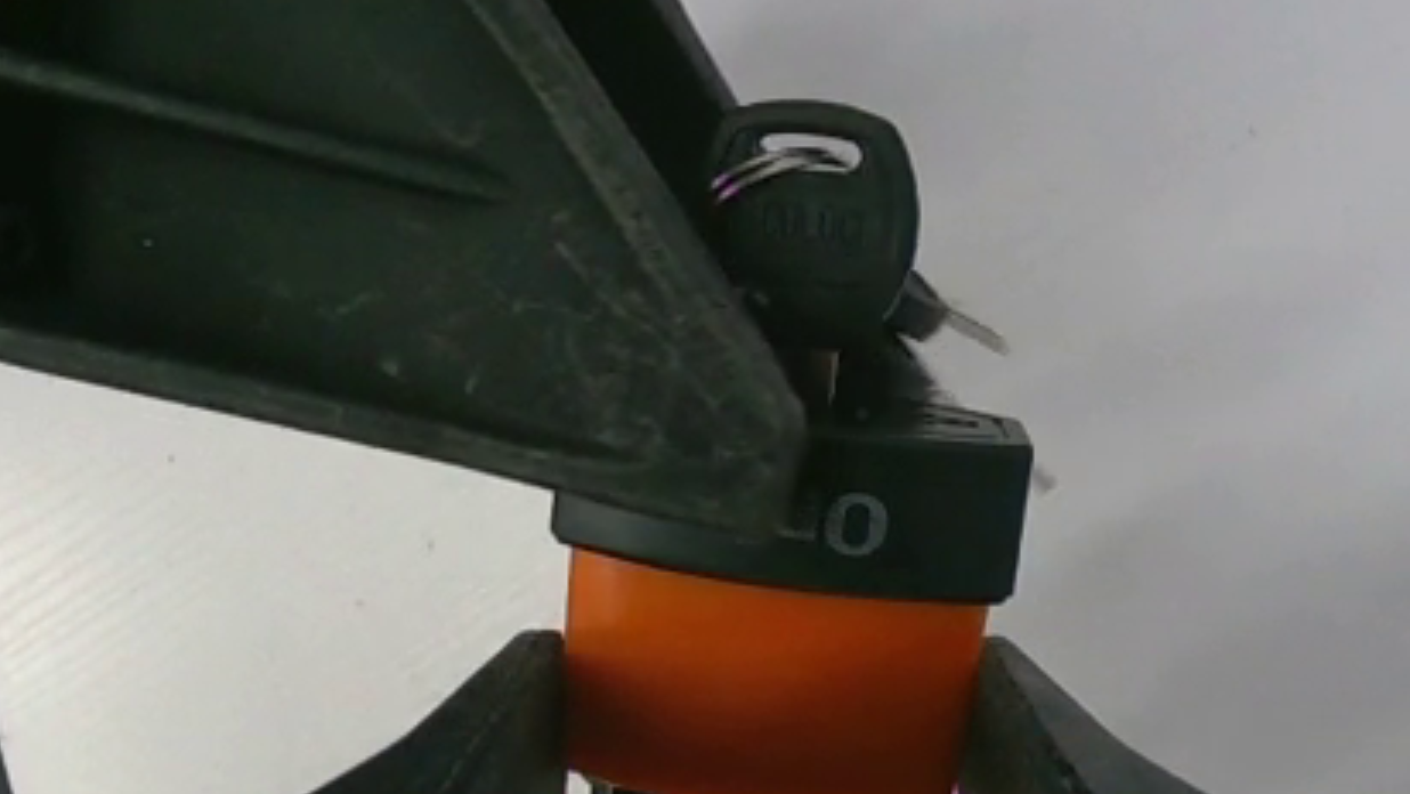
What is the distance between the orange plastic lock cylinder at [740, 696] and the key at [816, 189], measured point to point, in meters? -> 0.049 meters
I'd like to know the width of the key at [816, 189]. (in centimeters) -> 1.8 centimeters
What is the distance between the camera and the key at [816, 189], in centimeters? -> 12.3 centimeters
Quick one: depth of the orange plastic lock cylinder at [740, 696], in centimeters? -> 13.2 centimeters
